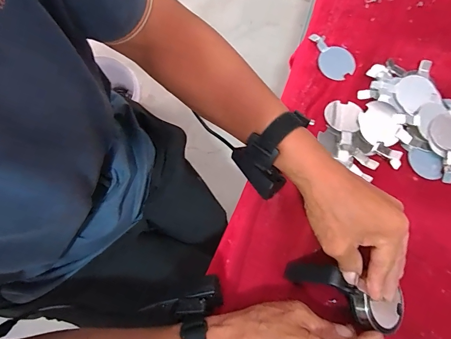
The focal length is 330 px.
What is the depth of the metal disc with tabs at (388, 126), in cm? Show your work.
Edge pixels: (357, 120), (404, 120)
Actual size ≈ 6.3 cm
Size in pixels = 404 - 357 = 47 px
Depth = focal length × actual size / size in pixels = 330 × 6.3 / 47 = 44.2 cm
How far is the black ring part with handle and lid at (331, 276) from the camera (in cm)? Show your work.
Edge pixels: (284, 271), (403, 316)
Actual size ≈ 13.9 cm
Size in pixels = √((403 - 284)² + (316 - 271)²) = 127 px
Depth = focal length × actual size / size in pixels = 330 × 13.9 / 127 = 36.1 cm
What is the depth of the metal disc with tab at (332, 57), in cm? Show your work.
Edge pixels: (308, 38), (355, 64)
Actual size ≈ 7.9 cm
Size in pixels = √((355 - 308)² + (64 - 38)²) = 54 px
Depth = focal length × actual size / size in pixels = 330 × 7.9 / 54 = 48.3 cm
